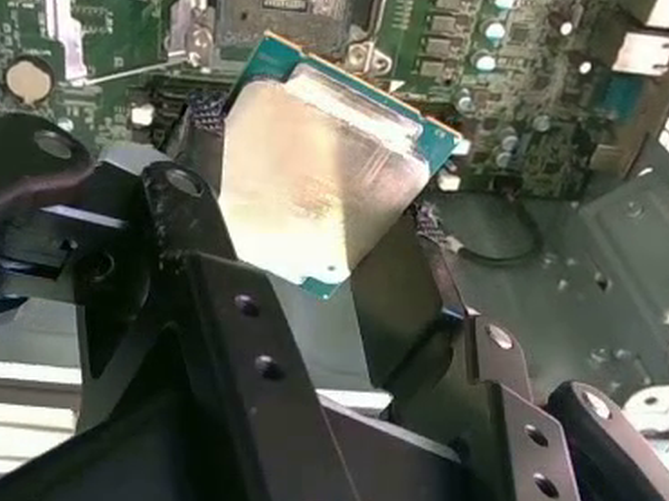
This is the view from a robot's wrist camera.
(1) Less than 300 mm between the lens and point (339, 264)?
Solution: Yes
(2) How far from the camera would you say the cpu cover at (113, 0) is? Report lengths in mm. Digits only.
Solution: 300
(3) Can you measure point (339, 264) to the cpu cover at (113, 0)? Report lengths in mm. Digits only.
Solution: 203
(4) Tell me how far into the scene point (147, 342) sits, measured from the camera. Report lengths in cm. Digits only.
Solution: 9.2
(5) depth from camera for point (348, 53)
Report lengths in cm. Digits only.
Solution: 31.9
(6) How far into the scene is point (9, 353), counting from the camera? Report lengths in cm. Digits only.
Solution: 22.8
